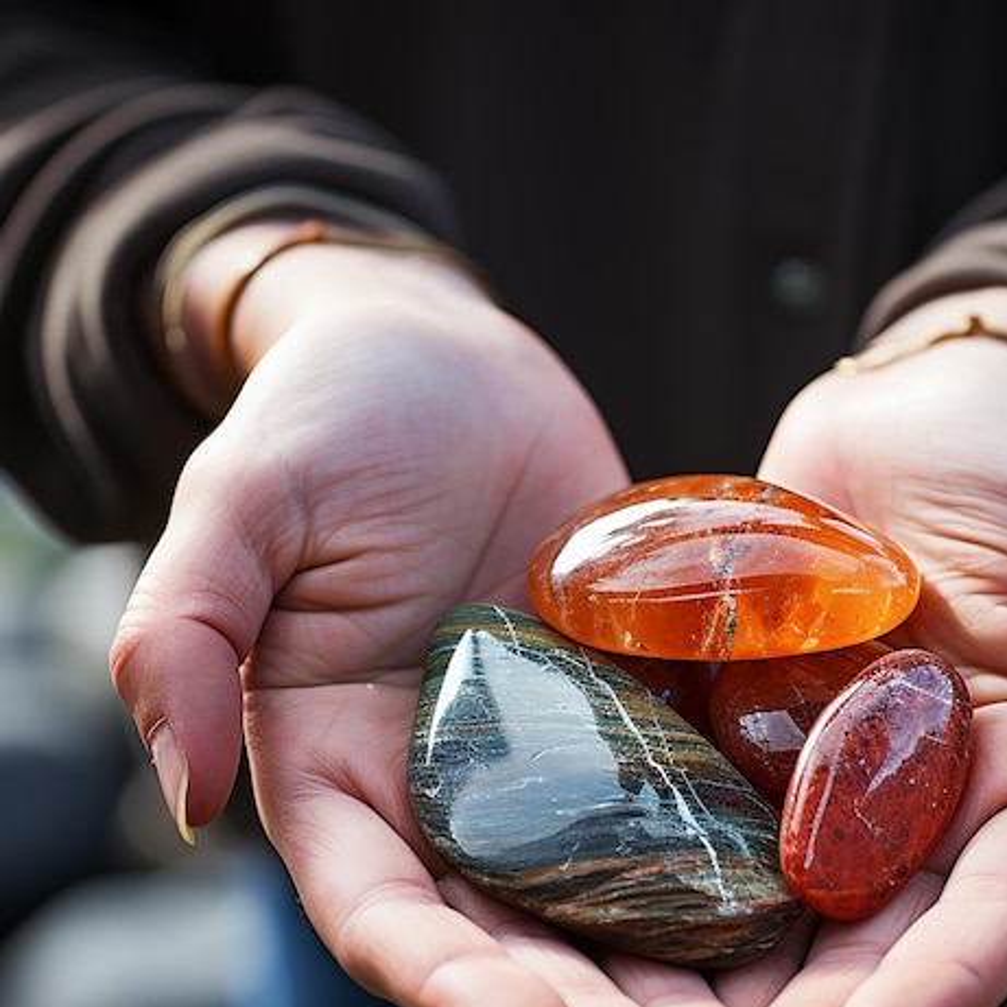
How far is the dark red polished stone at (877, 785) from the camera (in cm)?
33.1
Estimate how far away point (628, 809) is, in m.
0.33
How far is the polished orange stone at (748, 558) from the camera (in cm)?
36.0
